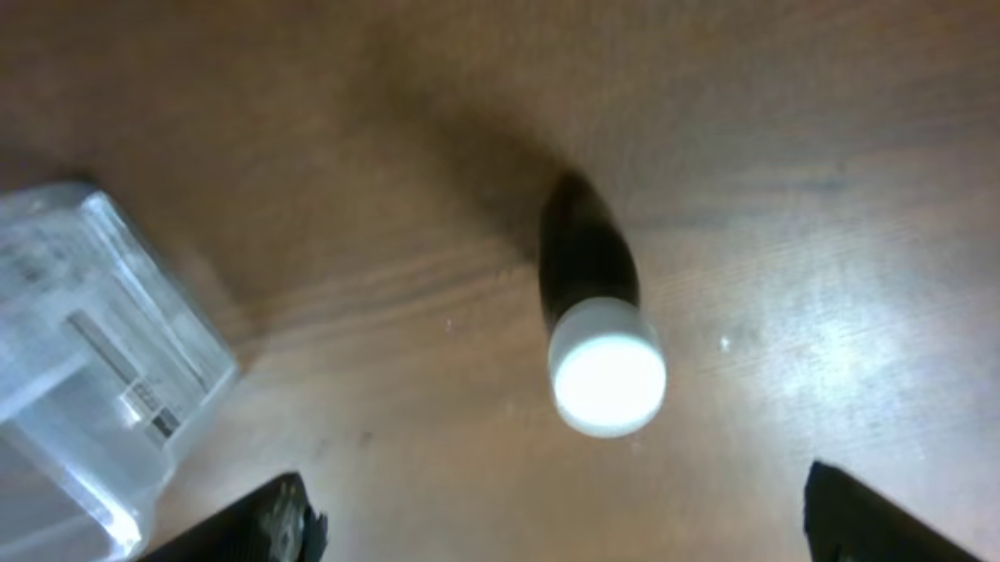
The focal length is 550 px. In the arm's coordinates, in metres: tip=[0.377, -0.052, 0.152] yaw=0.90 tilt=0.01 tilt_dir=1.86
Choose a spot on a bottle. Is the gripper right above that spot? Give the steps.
Bottle: pixel (605, 360)
Spot straight below the gripper: (534, 235)
Error right in the picture ≈ 0.017 m
Error up in the picture ≈ 0.003 m
Picture right, in the arm's axes = (cos(yaw), sin(yaw)) = (cos(0.90), sin(0.90)) = (0.622, 0.783)
Picture up, in the arm's axes = (-sin(yaw), cos(yaw)) = (-0.783, 0.622)
Move = error right × picture right + error up × picture up = 0.017 × (0.622, 0.783) + 0.003 × (-0.783, 0.622) = (0.008, 0.015) m
Goal = tip + move = (0.377, -0.052) + (0.008, 0.015) = (0.385, -0.037) m
Length of the move = √(0.008² + 0.015²) = 0.017 m
Lined up (within 0.02 m)? 0.017 < 0.02, so yes
